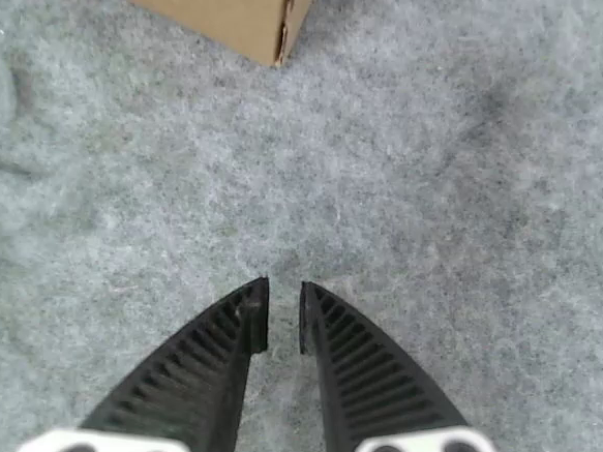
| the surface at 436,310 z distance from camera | 0.150 m |
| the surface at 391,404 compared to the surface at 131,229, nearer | the surface at 391,404 |
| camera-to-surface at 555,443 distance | 0.148 m |
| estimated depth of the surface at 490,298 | 0.151 m |
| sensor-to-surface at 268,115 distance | 0.153 m |
